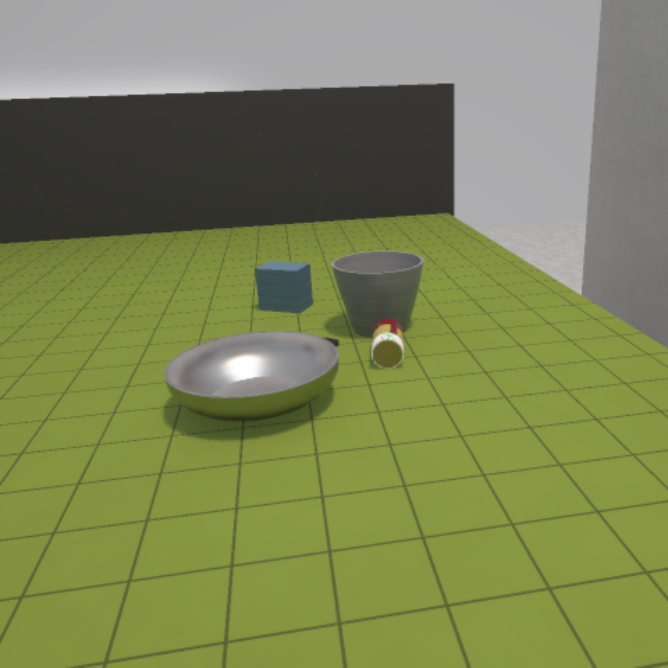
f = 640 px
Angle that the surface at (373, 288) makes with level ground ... 78°
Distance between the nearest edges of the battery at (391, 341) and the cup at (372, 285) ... 1.4cm
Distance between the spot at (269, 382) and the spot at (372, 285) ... 12.6cm
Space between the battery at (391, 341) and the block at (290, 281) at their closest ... 12.9cm
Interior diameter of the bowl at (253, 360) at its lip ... 11.6cm
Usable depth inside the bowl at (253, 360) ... 2.8cm
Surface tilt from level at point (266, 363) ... 35°
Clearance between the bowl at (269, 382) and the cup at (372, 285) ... 7.5cm
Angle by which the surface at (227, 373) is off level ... 32°
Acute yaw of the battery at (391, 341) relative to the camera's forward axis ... 6°
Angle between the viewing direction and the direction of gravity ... 70°
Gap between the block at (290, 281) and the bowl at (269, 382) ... 14.2cm
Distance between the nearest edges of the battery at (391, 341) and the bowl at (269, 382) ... 3.8cm
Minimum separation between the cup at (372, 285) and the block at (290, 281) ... 6.0cm
